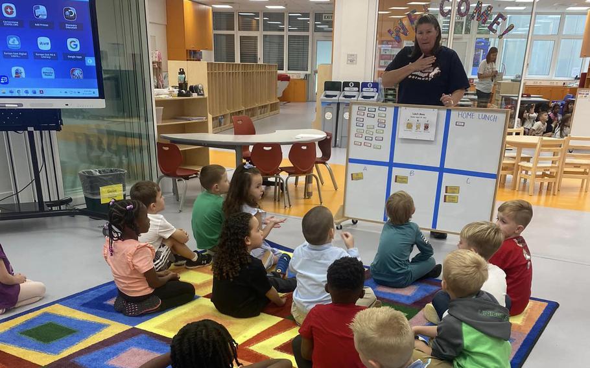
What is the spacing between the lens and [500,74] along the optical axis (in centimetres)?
1002

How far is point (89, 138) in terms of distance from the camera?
4.82m

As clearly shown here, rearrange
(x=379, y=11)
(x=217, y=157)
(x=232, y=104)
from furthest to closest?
(x=232, y=104), (x=379, y=11), (x=217, y=157)

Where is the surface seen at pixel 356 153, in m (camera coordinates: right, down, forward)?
(0.57, -0.28, 4.09)

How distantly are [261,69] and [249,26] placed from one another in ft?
17.2

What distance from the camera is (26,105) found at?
12.3 feet

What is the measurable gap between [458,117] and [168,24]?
11.1 m

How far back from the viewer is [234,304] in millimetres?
2541

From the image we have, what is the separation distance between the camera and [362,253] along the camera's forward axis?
3.76m

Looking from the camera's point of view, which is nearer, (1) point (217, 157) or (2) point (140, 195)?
(2) point (140, 195)

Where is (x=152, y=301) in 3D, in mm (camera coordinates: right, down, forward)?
(-842, 693, 2594)

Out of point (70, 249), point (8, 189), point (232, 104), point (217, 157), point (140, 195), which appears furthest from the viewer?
point (232, 104)

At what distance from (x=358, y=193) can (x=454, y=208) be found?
869mm

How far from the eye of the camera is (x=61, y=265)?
335cm

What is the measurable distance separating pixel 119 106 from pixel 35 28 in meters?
1.22

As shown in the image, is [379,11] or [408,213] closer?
[408,213]

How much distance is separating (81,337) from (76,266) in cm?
112

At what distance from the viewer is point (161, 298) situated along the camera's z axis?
265 centimetres

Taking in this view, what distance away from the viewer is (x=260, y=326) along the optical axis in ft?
8.14

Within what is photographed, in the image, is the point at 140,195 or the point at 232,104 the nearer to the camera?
the point at 140,195

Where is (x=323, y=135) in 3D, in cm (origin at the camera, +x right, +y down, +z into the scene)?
(34, -58, 530)

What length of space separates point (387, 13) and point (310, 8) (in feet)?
24.5

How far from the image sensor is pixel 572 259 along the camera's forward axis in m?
3.75
